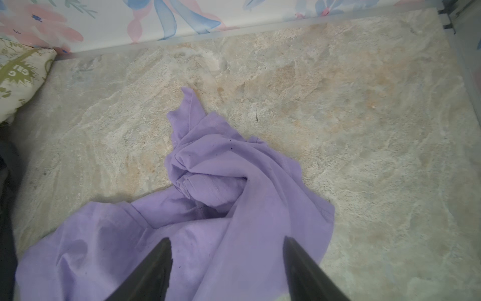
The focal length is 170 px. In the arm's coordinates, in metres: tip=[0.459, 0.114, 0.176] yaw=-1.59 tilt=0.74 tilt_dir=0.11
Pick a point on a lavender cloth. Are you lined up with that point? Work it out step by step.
Lavender cloth: at (238, 201)
Where the gripper would land if lowered vertically: (235, 226)
Error right in the picture ≈ 0.003 m
Error up in the picture ≈ 0.021 m
Picture right, in the arm's axes = (cos(yaw), sin(yaw)) = (cos(-1.59), sin(-1.59)) = (-0.019, -1.000)
Picture up, in the arm's axes = (-sin(yaw), cos(yaw)) = (1.000, -0.019)
Move = error right × picture right + error up × picture up = 0.003 × (-0.019, -1.000) + 0.021 × (1.000, -0.019) = (0.021, -0.003) m
New position = tip + move = (0.459, 0.114) + (0.021, -0.003) = (0.480, 0.111) m
Distance to move = √(0.021² + (-0.003)²) = 0.021 m
Lined up (within 0.02 m)? 0.021 ≥ 0.02, so no
